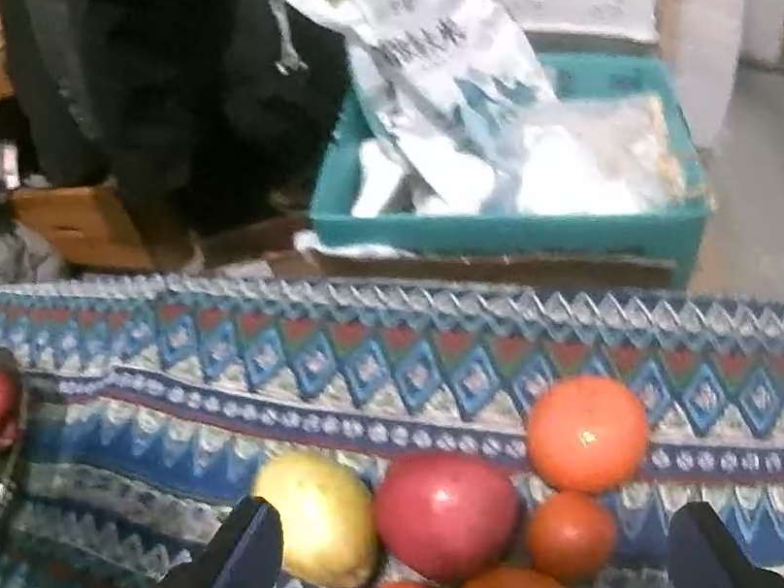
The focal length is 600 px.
Q: Does the large orange at 586,433 have a width smaller than 0.03 metres?
A: No.
Q: For horizontal centring in the photo, must the large orange at 586,433 travel left or right?
A: Left.
